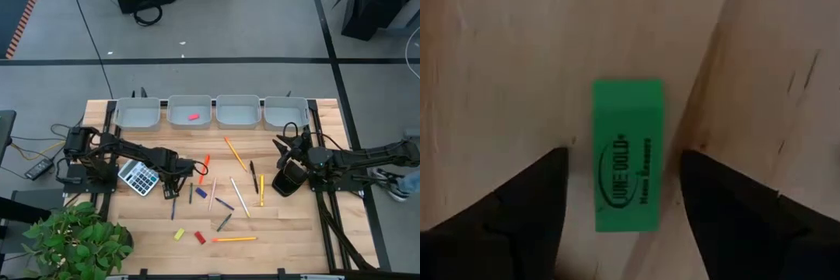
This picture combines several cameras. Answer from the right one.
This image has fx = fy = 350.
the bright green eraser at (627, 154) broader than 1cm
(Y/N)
Y
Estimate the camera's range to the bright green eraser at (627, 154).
10.0cm
